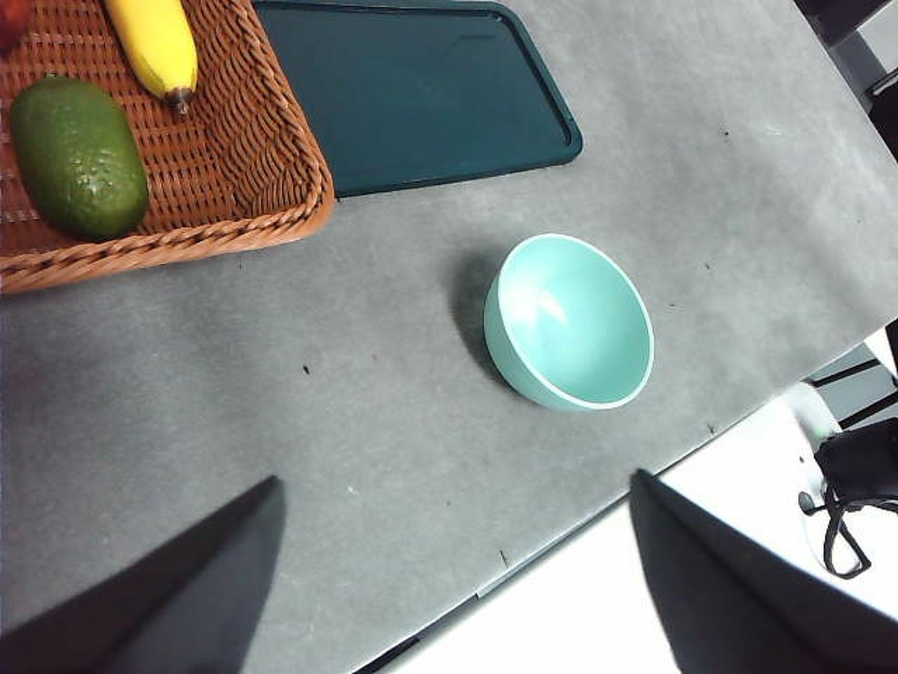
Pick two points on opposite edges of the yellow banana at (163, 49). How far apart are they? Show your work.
True span ≈ 3.8 cm
Opposite edges: (129, 64), (193, 36)
Span in pixels = √((193 − 129)² + (64 − 36)²) = 70 px
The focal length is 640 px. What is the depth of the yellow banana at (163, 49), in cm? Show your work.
Depth = focal length × true span / span in pixels = 640 × 3.8 / 70 = 34.7 cm
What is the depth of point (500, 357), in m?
0.39
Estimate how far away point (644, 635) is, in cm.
40.0
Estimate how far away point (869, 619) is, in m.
0.07
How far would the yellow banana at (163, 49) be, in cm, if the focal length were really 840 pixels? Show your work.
Depth = focal length × true span / span in pixels = 840 × 3.8 / 70 = 45.6 cm
